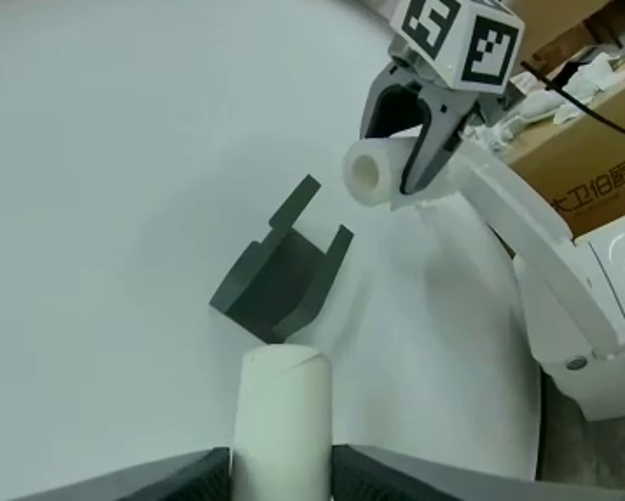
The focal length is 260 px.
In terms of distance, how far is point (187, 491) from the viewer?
4.4 cm

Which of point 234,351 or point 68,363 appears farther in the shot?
point 234,351

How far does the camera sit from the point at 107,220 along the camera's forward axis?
0.25 metres

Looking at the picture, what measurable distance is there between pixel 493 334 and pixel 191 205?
29.37 inches

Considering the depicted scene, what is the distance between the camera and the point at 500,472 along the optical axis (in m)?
0.42

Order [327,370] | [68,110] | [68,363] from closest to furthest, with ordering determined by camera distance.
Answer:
[327,370], [68,363], [68,110]

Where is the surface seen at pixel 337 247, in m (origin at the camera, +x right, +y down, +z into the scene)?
(0.029, -0.004, 0.306)

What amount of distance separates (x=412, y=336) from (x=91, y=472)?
1.560 ft

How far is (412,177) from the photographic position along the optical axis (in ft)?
0.87

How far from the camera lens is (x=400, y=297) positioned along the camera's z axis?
454 mm

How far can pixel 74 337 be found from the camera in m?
0.18

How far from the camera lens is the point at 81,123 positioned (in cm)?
29.1

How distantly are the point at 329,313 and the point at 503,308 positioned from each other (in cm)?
69.2

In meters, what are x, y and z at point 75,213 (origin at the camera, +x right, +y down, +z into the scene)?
(-0.259, -0.057, 0.234)

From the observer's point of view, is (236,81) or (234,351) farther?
(236,81)

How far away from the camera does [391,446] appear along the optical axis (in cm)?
30.1

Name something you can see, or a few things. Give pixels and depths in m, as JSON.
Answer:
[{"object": "tube", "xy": [280, 480], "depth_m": 0.069}, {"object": "holder", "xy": [280, 273], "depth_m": 0.340}]

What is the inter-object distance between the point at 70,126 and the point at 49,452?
0.41 meters
